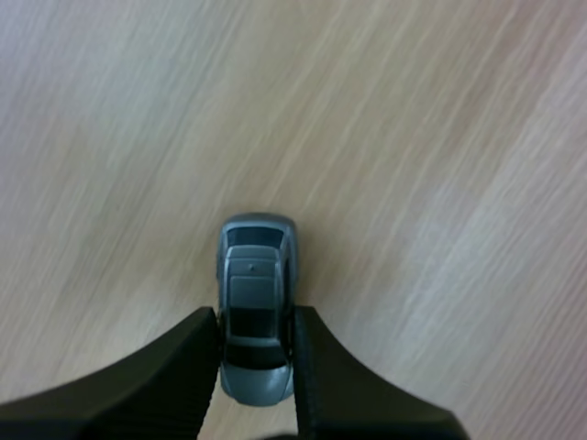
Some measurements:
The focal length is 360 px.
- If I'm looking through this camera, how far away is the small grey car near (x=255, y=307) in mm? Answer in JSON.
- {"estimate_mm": 104}
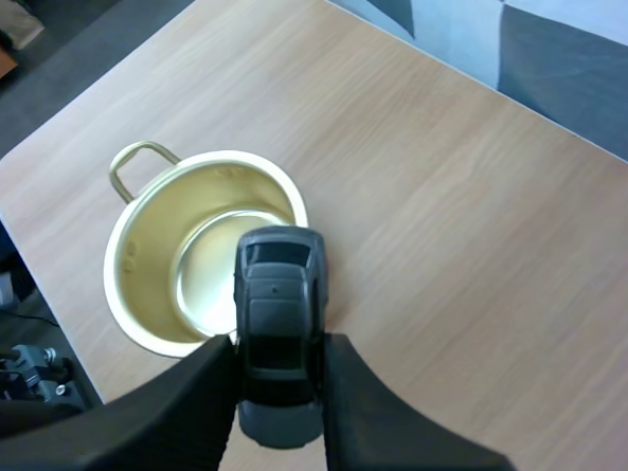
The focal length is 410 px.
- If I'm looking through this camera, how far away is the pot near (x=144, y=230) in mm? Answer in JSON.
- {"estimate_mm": 355}
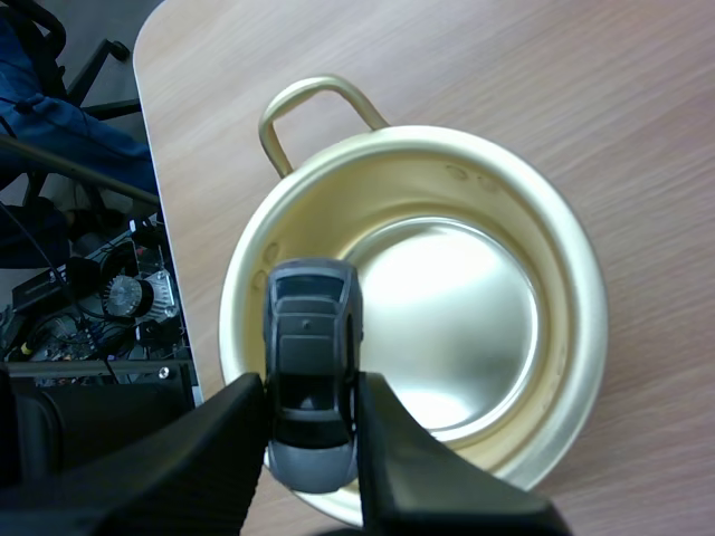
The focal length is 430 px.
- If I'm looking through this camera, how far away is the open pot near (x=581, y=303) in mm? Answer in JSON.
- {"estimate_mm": 151}
